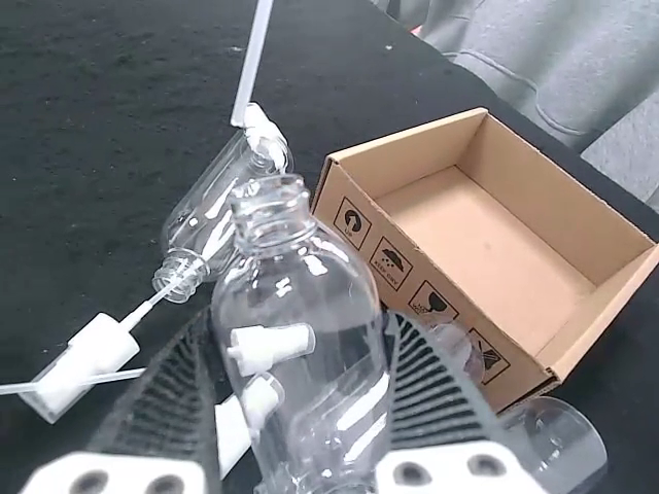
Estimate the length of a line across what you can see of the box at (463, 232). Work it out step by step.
Physical span ≈ 16.0 cm
Opposite edges: (357, 146), (596, 341)
Apparent span = √((596 - 357)² + (341 - 146)²) = 308 px
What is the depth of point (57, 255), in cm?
23.6
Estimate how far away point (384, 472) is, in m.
0.076
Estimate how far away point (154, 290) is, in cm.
23.7
